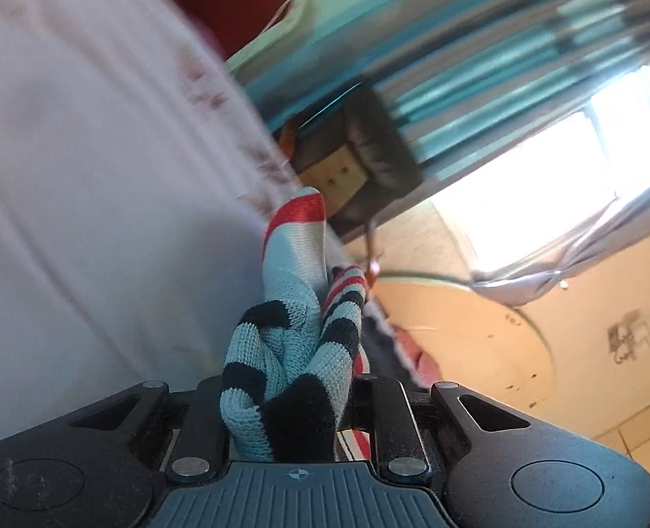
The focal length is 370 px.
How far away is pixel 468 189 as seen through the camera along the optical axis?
1.58 metres

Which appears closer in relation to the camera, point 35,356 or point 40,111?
point 35,356

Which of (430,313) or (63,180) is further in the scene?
(430,313)

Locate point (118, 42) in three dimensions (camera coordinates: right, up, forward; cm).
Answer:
(-13.8, 15.4, 19.1)

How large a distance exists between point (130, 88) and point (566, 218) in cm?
194.2

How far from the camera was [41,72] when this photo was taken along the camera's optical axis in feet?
0.40

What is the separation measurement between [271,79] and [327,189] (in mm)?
507

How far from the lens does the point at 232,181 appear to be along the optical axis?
0.25 metres

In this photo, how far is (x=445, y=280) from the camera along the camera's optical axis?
1787 millimetres

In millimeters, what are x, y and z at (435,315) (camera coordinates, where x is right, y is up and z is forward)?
(564, -258, 1811)

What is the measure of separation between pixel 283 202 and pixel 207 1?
143.2 centimetres

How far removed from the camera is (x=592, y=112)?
131.2 cm

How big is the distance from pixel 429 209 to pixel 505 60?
0.77 metres

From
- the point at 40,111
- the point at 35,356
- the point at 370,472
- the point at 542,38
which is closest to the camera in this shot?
the point at 370,472

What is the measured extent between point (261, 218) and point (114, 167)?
126mm

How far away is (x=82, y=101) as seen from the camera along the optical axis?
145 millimetres

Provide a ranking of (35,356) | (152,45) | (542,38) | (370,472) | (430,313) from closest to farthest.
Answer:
(370,472), (35,356), (152,45), (542,38), (430,313)

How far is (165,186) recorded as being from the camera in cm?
18.2

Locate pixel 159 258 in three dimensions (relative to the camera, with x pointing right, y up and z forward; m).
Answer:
(-0.074, 0.003, 0.154)

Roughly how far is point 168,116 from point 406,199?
53.31 inches

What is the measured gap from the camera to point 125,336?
4.77 inches

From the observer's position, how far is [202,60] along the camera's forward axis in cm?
29.8

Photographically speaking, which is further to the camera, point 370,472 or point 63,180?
point 63,180
